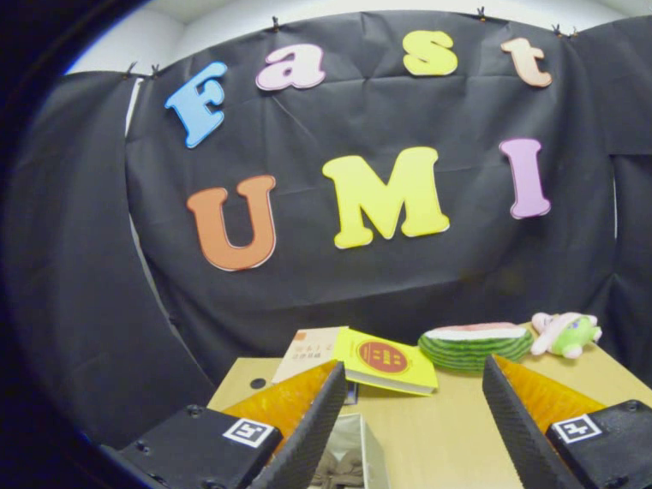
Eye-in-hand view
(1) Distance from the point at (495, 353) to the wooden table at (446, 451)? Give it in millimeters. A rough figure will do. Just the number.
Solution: 297
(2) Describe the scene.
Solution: A two-fingered gripper with orange finger pads and square markers faces a light wood-coloured table. On the table are a yellow book-like item, a paler flat item, an open box, a watermelon-slice plush and a small pink-and-green toy. Behind it hangs a black cloth with colourful letters reading "Fast UMI".
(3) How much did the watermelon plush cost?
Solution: Can't tell from the photo.
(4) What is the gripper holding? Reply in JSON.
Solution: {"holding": null}
